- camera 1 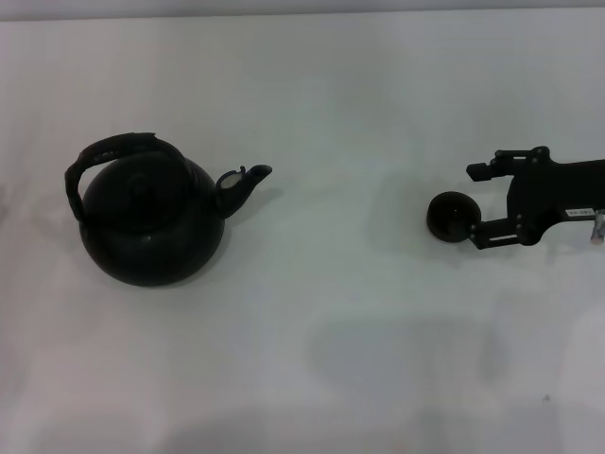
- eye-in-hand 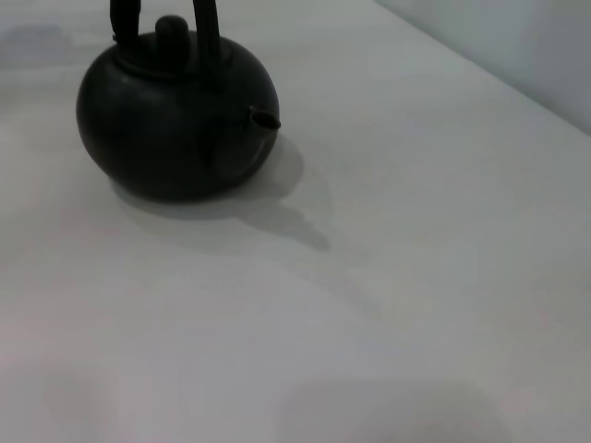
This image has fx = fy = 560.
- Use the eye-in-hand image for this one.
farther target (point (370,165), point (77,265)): point (370,165)
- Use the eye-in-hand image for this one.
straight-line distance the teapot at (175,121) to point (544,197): 25 cm
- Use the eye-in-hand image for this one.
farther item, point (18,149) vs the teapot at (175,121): point (18,149)
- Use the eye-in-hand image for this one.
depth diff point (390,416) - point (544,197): -13 cm
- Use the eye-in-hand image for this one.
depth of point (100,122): 33 cm
